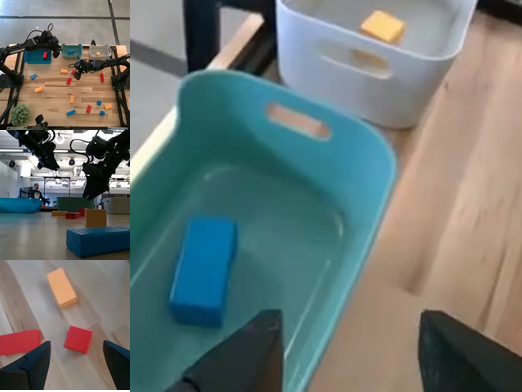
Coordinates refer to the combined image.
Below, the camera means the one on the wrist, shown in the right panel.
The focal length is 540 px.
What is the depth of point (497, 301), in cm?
36.4
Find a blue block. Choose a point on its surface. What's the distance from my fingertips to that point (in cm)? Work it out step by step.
Where the fingertips would meet: at (360, 338), depth ≈ 11.0 cm
Blue block: at (203, 268), depth ≈ 31.3 cm
Forward = object depth - fingertip depth = 31.3 - 11.0 = 20.3 cm
Right of the fingertips ≈ -7.2 cm
Down from the fingertips ≈ -0.5 cm
Straight-line distance = sqrt(forward^2 + right^2 + down^2) = sqrt(20.3^2 + (-7.2)^2 + (-0.5)^2) = 21.5 cm
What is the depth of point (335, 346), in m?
0.34
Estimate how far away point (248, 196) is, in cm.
37.7
